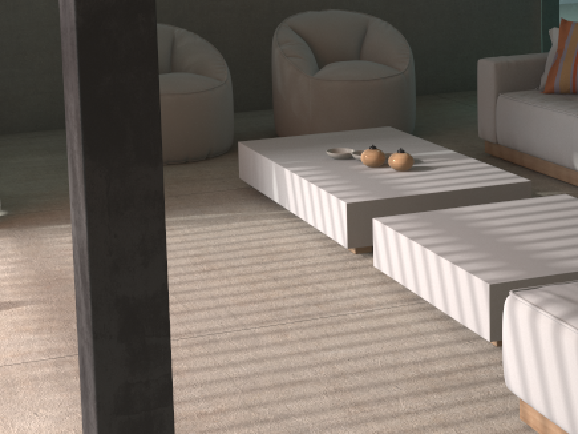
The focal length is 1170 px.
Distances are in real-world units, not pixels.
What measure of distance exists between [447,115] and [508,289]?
4377 millimetres

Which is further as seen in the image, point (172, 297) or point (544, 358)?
point (172, 297)

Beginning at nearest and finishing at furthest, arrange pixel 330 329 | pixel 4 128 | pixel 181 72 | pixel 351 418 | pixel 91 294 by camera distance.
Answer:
pixel 91 294 < pixel 351 418 < pixel 330 329 < pixel 181 72 < pixel 4 128

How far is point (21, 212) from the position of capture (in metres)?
6.00

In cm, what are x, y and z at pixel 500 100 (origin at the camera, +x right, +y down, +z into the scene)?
(119, -66, 671)

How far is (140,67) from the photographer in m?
1.70

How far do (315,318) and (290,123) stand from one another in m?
3.09

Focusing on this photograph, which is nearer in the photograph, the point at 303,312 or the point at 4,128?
the point at 303,312

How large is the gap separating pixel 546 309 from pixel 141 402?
1758mm

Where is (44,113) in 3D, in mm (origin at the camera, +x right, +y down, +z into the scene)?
(-1704, -710, 8089)

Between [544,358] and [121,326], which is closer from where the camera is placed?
[121,326]

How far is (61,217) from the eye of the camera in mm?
5879

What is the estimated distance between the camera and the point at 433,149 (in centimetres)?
603

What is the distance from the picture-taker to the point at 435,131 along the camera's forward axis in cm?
775

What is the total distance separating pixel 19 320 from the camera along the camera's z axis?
447 cm

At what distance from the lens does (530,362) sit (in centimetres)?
338

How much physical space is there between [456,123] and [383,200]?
3.03 m

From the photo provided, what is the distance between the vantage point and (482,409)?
367cm

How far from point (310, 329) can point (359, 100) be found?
10.1 ft

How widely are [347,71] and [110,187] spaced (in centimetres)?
562

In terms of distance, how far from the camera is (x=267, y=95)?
8655mm

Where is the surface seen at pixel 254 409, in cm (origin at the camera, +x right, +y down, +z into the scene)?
(-11, 58, 369)

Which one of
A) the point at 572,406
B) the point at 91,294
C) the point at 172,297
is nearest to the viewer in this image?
the point at 91,294
